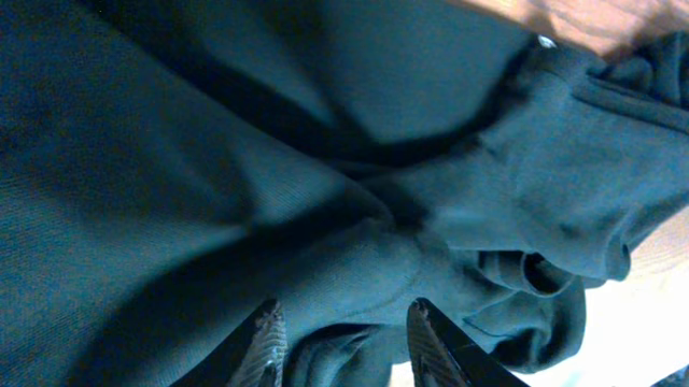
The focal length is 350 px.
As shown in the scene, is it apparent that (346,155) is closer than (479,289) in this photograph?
Yes

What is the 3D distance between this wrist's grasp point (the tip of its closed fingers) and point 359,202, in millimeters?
57

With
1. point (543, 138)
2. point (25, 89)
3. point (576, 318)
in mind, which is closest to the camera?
point (25, 89)

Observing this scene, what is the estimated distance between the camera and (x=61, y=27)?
0.10m

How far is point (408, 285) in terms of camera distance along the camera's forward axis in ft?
0.50

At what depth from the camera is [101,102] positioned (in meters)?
0.11

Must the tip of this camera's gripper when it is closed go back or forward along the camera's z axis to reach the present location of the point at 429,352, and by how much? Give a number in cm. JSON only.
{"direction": "back", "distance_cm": 1.9}

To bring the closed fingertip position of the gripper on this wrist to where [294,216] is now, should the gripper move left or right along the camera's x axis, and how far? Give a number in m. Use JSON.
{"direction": "left", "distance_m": 0.019}

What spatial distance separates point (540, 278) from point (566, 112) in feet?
0.32

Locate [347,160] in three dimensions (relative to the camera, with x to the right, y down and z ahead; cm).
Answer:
(0.0, -1.5, 15.6)

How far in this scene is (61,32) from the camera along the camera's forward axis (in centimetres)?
9.9

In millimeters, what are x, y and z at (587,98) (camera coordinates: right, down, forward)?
(127, -51, 184)

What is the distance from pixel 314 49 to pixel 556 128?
0.13m

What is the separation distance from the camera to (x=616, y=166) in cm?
19.4

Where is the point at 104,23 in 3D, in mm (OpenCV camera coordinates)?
(-73, -51, 104)

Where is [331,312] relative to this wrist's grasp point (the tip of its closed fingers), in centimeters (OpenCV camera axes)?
(-0.5, 1.1, 3.6)

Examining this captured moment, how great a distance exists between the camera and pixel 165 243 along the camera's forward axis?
0.390ft

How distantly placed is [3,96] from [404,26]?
0.14m

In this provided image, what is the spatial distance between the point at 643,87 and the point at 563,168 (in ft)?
0.26

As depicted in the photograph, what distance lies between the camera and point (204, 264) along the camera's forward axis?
128mm

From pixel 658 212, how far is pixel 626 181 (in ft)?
0.16

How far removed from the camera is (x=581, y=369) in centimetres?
42.0

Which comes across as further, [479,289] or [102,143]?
[479,289]

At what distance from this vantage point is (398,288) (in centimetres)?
14.6

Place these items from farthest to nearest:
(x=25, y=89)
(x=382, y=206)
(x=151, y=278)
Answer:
(x=382, y=206) > (x=151, y=278) > (x=25, y=89)

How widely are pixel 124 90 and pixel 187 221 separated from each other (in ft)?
0.15
